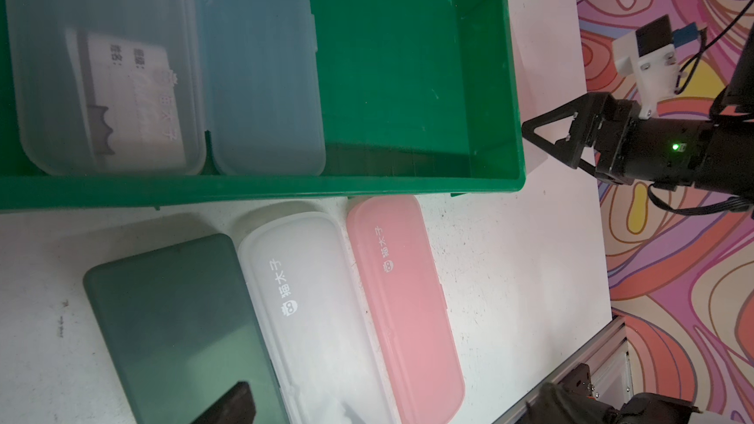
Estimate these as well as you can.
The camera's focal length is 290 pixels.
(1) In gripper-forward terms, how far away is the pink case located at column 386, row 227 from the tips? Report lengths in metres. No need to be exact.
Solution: about 0.17 m
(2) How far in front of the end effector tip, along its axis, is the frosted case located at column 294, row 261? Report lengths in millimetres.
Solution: about 114 mm
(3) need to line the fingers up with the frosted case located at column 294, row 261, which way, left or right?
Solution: left
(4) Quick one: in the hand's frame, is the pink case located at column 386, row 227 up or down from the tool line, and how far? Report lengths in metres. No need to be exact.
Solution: 0.02 m down
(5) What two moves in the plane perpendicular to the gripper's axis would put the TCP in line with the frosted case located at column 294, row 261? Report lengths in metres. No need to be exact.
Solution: 0.07 m left and 0.02 m down
